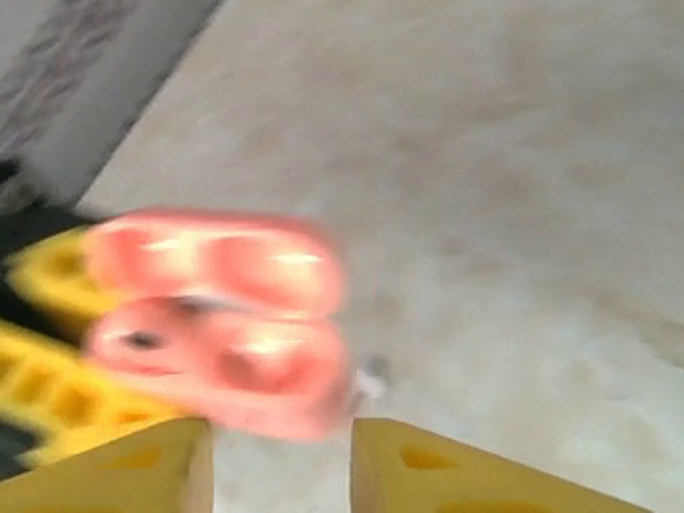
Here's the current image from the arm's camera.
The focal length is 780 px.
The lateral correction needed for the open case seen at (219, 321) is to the left.
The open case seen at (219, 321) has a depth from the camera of one hundred seventy-two millimetres.
